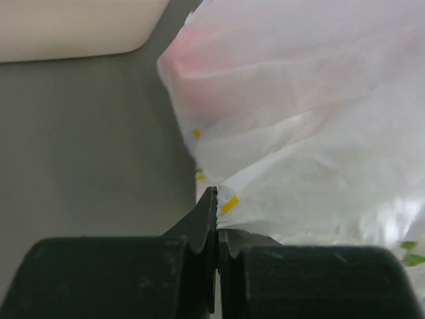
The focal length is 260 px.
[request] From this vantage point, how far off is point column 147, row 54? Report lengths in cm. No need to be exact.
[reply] 38
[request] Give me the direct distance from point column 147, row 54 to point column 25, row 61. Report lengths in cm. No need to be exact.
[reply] 15
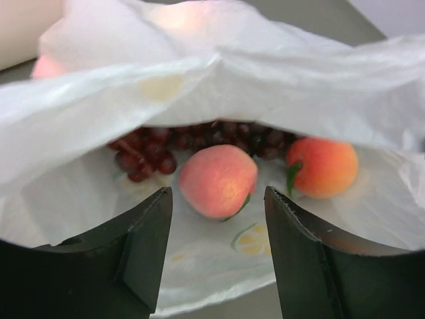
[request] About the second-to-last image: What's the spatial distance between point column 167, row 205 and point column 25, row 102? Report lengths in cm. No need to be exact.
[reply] 20
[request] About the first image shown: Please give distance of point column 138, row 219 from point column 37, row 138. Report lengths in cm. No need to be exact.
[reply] 14
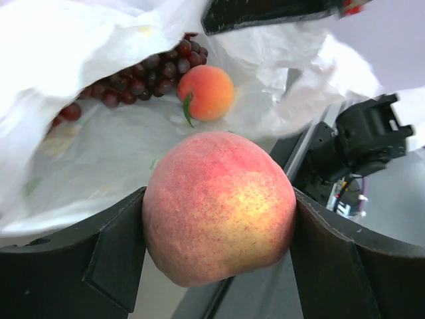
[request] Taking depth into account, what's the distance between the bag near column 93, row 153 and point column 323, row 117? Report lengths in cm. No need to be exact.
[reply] 41
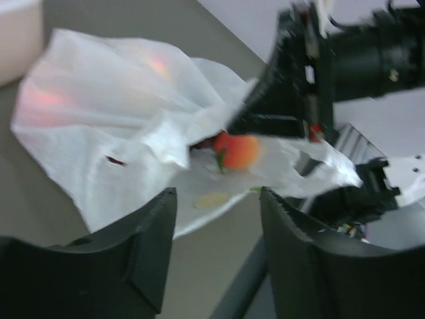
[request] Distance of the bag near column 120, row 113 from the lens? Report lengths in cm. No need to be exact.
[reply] 34
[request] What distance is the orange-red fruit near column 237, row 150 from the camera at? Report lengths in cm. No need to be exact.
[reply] 43
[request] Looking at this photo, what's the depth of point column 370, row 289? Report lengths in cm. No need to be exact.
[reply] 4
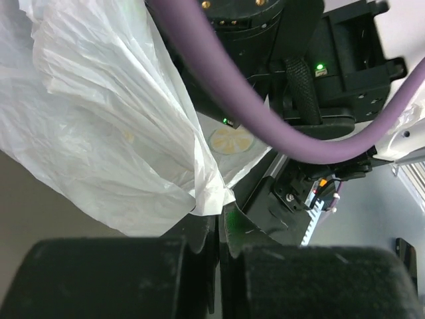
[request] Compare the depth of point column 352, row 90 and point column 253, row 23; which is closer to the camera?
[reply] point column 253, row 23
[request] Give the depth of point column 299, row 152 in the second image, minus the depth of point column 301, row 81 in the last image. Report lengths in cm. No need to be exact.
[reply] 13
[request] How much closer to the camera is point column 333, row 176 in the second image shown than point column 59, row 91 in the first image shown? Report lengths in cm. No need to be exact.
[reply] 5
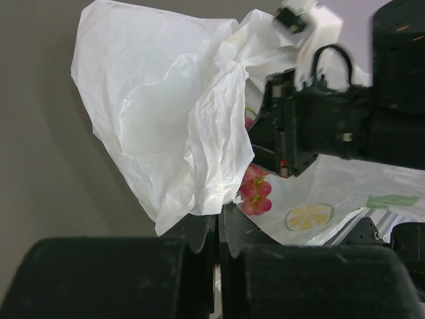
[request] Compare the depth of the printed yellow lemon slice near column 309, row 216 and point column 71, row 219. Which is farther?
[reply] printed yellow lemon slice near column 309, row 216
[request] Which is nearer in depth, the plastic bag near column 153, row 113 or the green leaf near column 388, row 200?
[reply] plastic bag
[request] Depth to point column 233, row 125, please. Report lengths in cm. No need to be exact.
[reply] 13
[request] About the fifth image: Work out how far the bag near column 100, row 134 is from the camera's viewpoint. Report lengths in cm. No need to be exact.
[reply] 17
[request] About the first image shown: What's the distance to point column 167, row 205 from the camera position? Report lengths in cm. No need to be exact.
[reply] 34
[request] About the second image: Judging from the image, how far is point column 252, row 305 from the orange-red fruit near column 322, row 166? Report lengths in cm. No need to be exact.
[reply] 16
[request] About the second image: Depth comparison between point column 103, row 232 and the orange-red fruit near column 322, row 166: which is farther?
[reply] orange-red fruit near column 322, row 166
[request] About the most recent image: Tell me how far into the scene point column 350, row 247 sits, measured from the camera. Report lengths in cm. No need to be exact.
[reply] 3
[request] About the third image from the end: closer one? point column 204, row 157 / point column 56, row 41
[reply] point column 56, row 41
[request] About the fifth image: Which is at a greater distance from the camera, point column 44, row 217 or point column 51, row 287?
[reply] point column 44, row 217
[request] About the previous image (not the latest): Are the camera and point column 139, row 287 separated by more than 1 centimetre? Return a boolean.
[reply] true
